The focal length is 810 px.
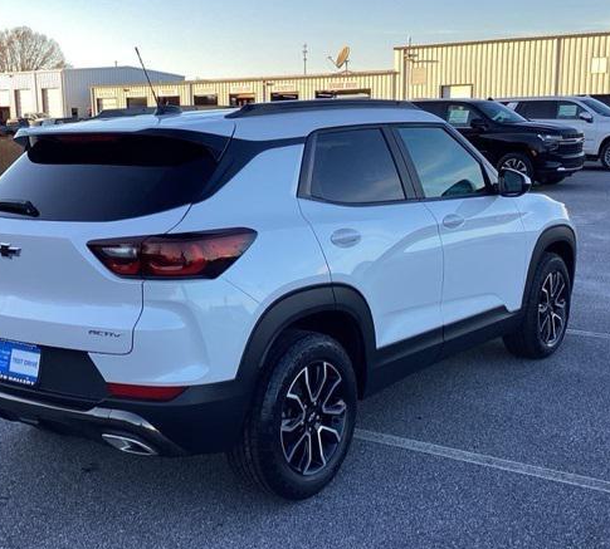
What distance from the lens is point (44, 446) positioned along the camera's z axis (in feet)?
14.1

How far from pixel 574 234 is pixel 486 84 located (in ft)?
107

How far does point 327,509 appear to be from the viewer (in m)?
3.63

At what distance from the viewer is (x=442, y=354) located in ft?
15.0

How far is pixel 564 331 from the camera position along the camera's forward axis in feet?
19.4

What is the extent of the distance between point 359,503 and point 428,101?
1481 cm

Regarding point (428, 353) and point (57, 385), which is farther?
point (428, 353)

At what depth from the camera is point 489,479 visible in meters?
3.88

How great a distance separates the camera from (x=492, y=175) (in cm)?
516

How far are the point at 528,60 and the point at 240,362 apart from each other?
3541 centimetres

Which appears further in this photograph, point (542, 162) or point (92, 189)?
point (542, 162)

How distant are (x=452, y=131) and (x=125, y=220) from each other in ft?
8.24

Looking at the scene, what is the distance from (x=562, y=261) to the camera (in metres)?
5.81

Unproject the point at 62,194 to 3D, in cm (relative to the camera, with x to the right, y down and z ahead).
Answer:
(-104, -34, 345)

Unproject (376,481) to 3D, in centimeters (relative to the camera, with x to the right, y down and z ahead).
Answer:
(34, 99, 388)

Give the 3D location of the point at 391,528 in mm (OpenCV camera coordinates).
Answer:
(366, 1073, 3438)

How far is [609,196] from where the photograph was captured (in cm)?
1568

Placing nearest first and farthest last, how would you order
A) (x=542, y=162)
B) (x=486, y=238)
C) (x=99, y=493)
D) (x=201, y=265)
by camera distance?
(x=201, y=265) → (x=99, y=493) → (x=486, y=238) → (x=542, y=162)

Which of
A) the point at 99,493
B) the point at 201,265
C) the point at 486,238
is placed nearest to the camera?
the point at 201,265

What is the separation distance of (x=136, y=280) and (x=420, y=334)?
1775 mm

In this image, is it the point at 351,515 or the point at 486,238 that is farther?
the point at 486,238

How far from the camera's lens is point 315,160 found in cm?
383

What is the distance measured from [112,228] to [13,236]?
20.7 inches
